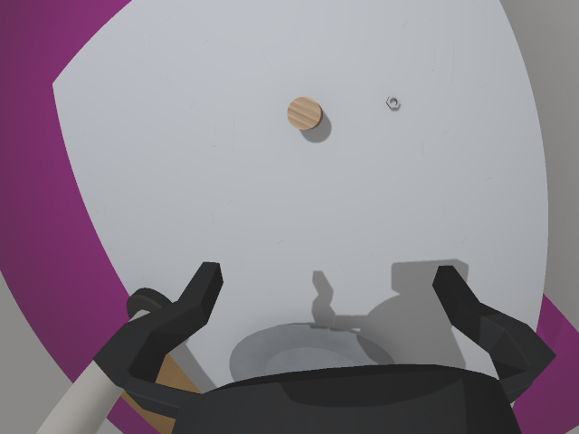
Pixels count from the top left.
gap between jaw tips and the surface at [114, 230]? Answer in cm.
about 29.8 cm

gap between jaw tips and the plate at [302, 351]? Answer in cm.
about 21.5 cm

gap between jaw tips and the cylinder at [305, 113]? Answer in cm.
about 12.5 cm

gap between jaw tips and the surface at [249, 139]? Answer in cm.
about 15.3 cm

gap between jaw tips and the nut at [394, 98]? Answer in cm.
about 15.3 cm

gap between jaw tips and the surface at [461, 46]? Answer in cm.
about 21.7 cm

